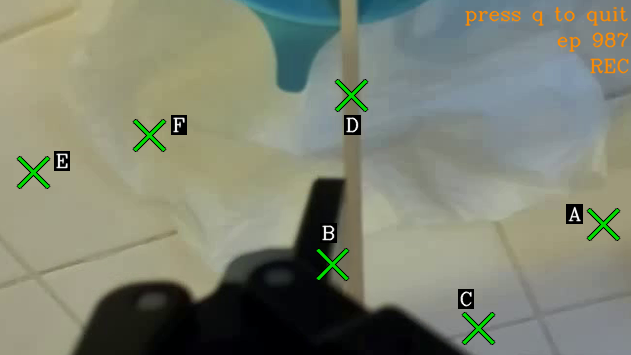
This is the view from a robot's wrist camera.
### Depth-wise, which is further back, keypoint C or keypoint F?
keypoint C

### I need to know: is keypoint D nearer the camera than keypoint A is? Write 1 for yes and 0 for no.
1

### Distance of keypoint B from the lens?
approx. 0.130 metres

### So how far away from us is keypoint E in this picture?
approx. 0.337 metres

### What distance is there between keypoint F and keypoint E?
approx. 0.063 metres

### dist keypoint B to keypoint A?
approx. 0.219 metres

